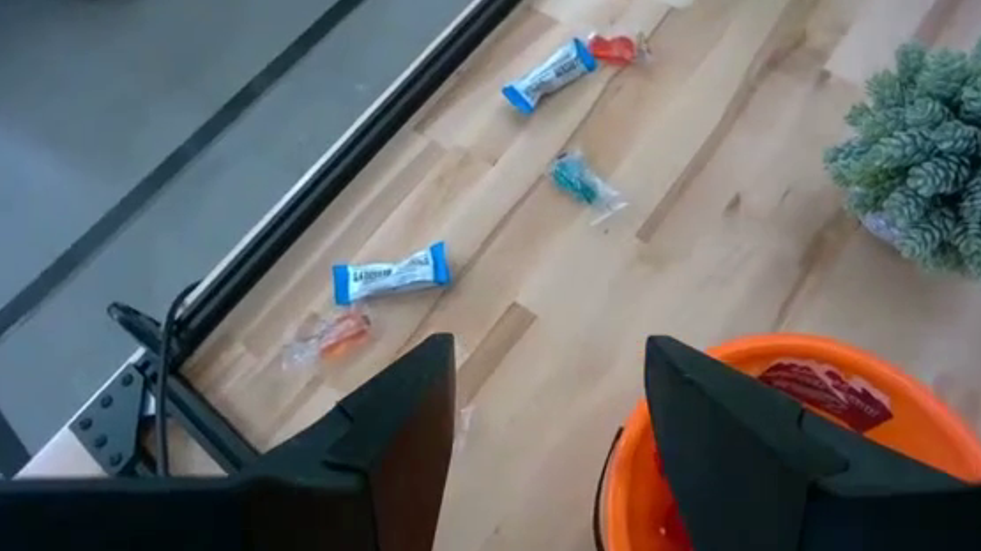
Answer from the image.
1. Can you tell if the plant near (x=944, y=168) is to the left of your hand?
nope
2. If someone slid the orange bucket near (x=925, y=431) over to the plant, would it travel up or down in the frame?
up
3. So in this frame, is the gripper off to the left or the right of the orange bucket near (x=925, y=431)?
left
